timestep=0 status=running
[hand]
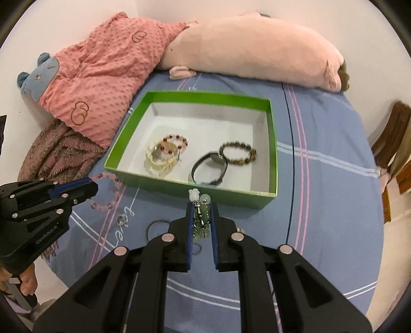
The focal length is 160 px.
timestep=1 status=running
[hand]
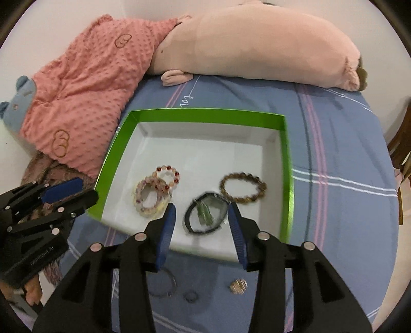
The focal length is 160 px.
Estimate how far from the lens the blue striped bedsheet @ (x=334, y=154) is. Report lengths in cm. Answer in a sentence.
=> The blue striped bedsheet @ (x=334, y=154) lies at roughly 24.0cm from the camera.
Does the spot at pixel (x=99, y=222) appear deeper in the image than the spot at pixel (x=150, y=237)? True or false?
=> true
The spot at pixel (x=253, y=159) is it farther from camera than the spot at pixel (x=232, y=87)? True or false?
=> false
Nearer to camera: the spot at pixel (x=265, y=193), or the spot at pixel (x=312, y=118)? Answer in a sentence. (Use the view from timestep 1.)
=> Between the spot at pixel (x=265, y=193) and the spot at pixel (x=312, y=118), the one more in the foreground is the spot at pixel (x=265, y=193).
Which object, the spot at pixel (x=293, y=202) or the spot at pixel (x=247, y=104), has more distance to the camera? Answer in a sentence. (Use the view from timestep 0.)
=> Of the spot at pixel (x=293, y=202) and the spot at pixel (x=247, y=104), the more remote from the camera is the spot at pixel (x=247, y=104).
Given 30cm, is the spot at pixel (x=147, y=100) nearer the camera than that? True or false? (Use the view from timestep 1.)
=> false
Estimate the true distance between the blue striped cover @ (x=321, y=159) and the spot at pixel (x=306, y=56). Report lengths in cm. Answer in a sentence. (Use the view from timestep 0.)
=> The estimated distance from the spot at pixel (x=306, y=56) to the blue striped cover @ (x=321, y=159) is 31.0cm.
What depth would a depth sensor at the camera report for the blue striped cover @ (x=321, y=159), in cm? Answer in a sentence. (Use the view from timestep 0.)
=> Measured from the camera, the blue striped cover @ (x=321, y=159) is 28.6cm away.
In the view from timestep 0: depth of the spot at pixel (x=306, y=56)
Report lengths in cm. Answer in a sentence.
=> Along the camera's viewing axis, the spot at pixel (x=306, y=56) is 30.1cm out.
